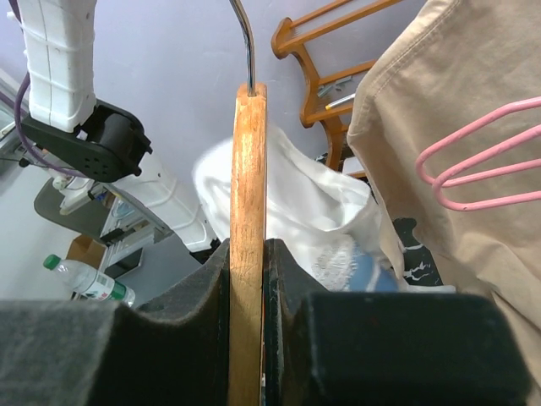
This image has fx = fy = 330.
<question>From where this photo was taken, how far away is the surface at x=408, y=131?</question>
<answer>approx. 267 mm</answer>
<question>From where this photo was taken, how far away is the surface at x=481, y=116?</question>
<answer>approx. 259 mm</answer>
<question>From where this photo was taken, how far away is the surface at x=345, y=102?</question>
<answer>approx. 617 mm</answer>
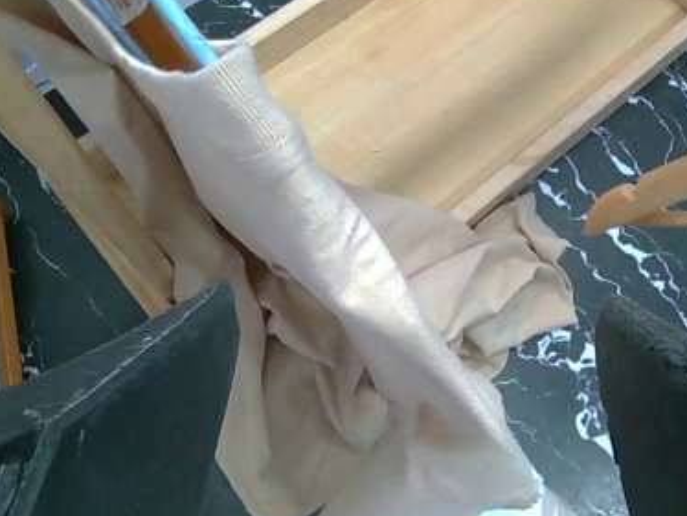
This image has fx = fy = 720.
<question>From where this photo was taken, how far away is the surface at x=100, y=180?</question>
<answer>approx. 314 mm</answer>
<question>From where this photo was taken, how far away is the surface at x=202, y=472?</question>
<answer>approx. 133 mm</answer>
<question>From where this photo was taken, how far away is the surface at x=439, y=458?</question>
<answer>approx. 225 mm</answer>
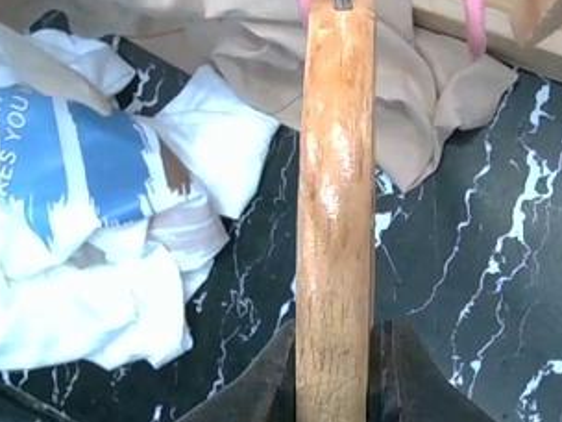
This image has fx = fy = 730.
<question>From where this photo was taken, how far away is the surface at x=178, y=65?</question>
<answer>approx. 596 mm</answer>
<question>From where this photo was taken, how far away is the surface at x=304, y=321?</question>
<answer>approx. 105 mm</answer>
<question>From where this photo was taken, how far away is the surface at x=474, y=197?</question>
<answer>approx. 501 mm</answer>
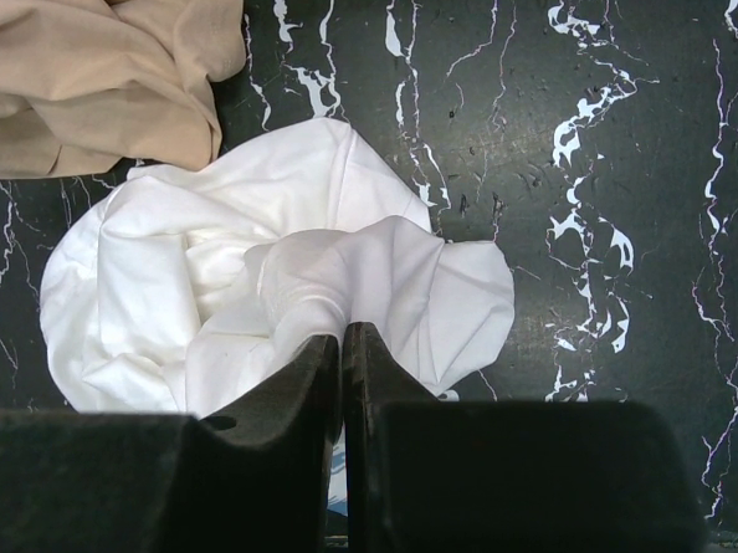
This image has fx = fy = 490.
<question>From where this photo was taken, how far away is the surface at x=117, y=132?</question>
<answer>approx. 312 mm</answer>
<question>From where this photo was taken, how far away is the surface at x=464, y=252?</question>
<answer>approx. 294 mm</answer>
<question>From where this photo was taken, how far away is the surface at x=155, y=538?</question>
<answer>approx. 32 mm</answer>
